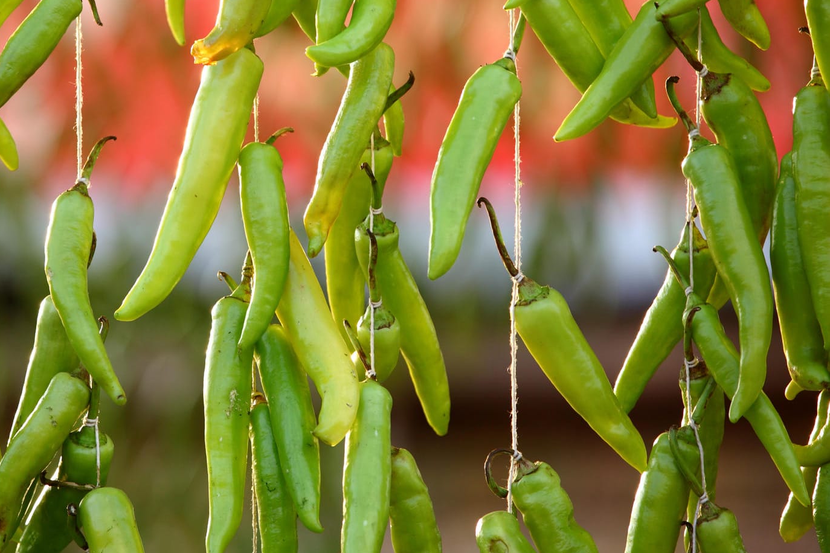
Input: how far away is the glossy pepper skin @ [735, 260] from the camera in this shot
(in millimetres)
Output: 639
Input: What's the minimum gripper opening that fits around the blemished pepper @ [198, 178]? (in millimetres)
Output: 20
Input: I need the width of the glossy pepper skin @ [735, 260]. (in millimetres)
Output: 20
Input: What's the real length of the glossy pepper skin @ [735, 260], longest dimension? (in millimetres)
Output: 108
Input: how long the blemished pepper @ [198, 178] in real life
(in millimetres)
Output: 119
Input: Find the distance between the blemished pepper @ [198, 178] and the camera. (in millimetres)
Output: 623
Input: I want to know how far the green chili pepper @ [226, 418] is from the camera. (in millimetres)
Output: 640
